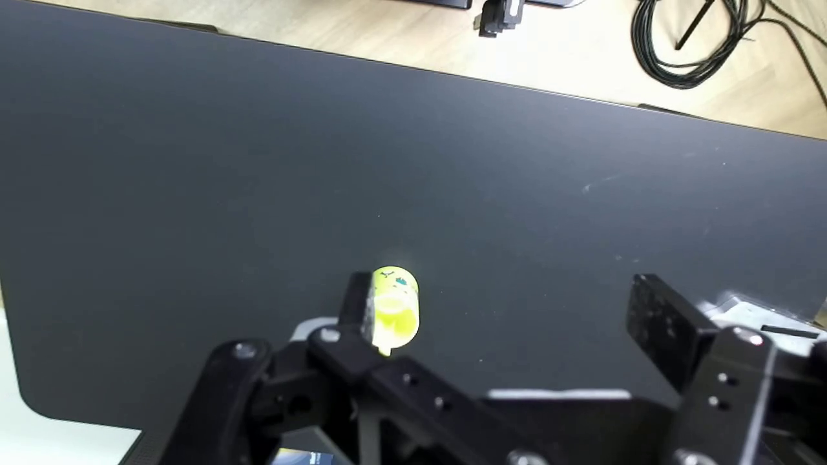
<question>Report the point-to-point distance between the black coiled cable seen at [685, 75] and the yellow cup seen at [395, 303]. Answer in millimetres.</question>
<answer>1281mm</answer>
